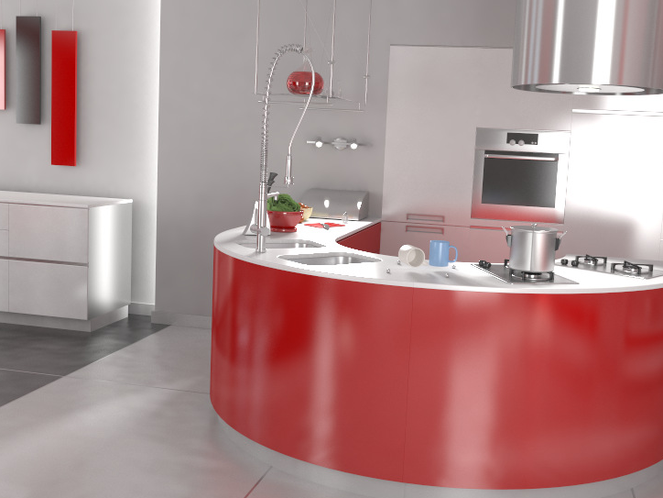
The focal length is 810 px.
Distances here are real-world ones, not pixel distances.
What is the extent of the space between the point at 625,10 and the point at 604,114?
2.16 meters

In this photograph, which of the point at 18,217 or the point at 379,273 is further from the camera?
the point at 18,217

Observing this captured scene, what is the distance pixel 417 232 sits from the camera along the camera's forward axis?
214 inches

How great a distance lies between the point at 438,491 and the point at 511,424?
39 cm

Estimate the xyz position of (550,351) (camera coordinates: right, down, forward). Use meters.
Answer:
(0.83, 0.39, 3.06)

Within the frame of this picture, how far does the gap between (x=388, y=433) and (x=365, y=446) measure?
0.36ft

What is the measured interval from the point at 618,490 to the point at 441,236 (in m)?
2.37

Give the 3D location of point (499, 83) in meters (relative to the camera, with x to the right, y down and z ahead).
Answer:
(1.09, -1.07, 5.19)

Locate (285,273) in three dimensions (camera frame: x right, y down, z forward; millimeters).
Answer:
(-187, 100, 3307)

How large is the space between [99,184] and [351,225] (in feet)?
7.51

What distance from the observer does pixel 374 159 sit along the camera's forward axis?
5.46 metres

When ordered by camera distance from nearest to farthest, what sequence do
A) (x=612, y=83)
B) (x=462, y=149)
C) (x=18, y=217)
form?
(x=612, y=83) → (x=462, y=149) → (x=18, y=217)

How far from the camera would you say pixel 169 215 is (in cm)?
588

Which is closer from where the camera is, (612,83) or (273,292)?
(612,83)

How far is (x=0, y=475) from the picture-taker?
10.9 feet

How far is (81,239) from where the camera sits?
555cm

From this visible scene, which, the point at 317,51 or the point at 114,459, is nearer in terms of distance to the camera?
the point at 114,459

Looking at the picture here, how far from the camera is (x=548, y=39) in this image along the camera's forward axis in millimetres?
3100

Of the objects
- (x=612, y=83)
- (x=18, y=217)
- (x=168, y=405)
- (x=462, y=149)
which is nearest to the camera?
(x=612, y=83)

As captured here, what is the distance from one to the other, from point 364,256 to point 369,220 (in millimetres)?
1626

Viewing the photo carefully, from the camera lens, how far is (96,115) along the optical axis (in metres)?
6.16

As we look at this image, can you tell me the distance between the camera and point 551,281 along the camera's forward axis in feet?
10.4

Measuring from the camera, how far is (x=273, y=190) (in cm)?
566
